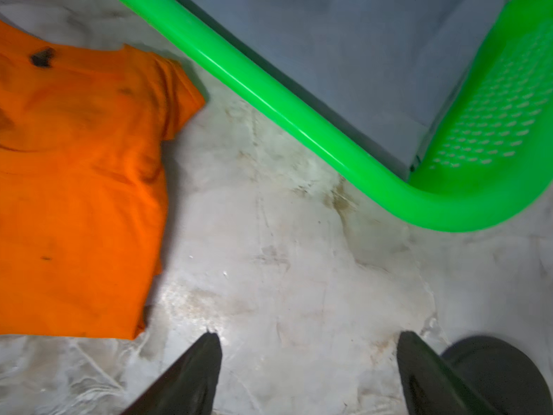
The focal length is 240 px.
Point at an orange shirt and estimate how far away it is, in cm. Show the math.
Location: (77, 117)
Endpoints: (84, 336), (91, 50)
Size in pixels = √((91 − 84)² + (336 − 50)²) = 286 px
Physical size ≈ 22.9 cm
Distance from the camera = focal length × physical size / size in pixels = 240 × 22.9 / 286 = 19.2 cm
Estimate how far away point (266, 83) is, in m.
0.118
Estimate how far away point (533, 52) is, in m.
0.174
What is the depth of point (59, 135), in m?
0.181
